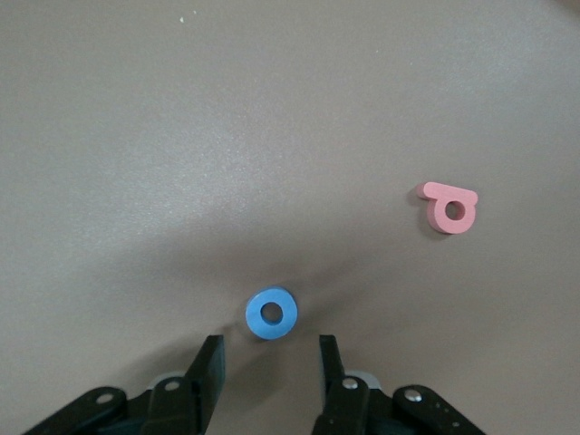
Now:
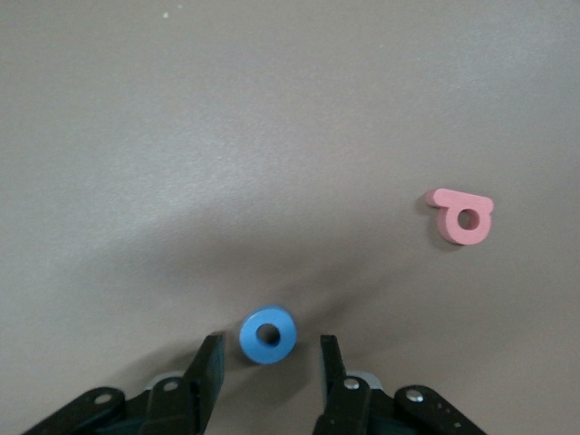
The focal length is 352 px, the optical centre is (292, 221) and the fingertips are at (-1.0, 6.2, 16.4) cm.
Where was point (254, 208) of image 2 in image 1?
[259, 197]
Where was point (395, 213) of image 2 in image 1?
[388, 204]
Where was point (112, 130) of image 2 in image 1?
[131, 124]
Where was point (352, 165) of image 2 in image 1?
[350, 159]
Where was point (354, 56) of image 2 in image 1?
[353, 60]
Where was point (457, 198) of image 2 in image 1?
[444, 191]
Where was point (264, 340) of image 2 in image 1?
[268, 318]
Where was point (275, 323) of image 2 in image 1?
[277, 301]
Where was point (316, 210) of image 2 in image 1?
[316, 200]
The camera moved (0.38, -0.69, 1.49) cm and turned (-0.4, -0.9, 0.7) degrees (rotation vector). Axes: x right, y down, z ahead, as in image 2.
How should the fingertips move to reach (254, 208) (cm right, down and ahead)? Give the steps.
In image 1: (259, 197)
Lens distortion: small
Corrected for the turn = (259, 197) rotated by (0.4, 0.9, -0.7) degrees = (264, 195)
Parallax in y = 195 - 208 = -13 px
Pixels from centre = 195 - 221 = -26 px
Depth = (focal length · move down - pixels from centre · move ahead) / parallax = (352 · (-0.69) - (-26) · 1.49) / (-13) = (-242.88 - (-38.74)) / (-13) = -204.14 / (-13) = 15.7 cm
Right of the camera = (x - centre x) · depth / focal length = (254 - 292) · 15.7 / 352 = -1.7 cm
Down from the camera = (y - centre y) · depth / focal length = (208 - 221) · 15.7 / 352 = -0.6 cm
Offset = (right, down, depth) - fingertips = (-1.7, -0.6, 15.7) - (-1.0, 6.2, 16.4) = (-0.7, -6.8, -0.7) cm
Between the fingers? no
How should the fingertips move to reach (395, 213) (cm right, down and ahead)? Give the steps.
In image 1: (388, 204)
Lens distortion: small
Corrected for the turn = (388, 204) rotated by (0.4, 0.9, -0.7) degrees = (394, 200)
Parallax in y = 200 - 213 = -13 px
Pixels from centre = 200 - 221 = -21 px
Depth = (focal length · move down - pixels from centre · move ahead) / parallax = (352 · (-0.69) - (-21) · 1.49) / (-13) = (-242.88 - (-31.29)) / (-13) = -211.59 / (-13) = 16.3 cm
Right of the camera = (x - centre x) · depth / focal length = (395 - 292) · 16.3 / 352 = 4.8 cm
Down from the camera = (y - centre y) · depth / focal length = (213 - 221) · 16.3 / 352 = -0.4 cm
Offset = (right, down, depth) - fingertips = (4.8, -0.4, 16.3) - (-1.0, 6.2, 16.4) = (5.8, -6.6, -0.1) cm
Between the fingers? no
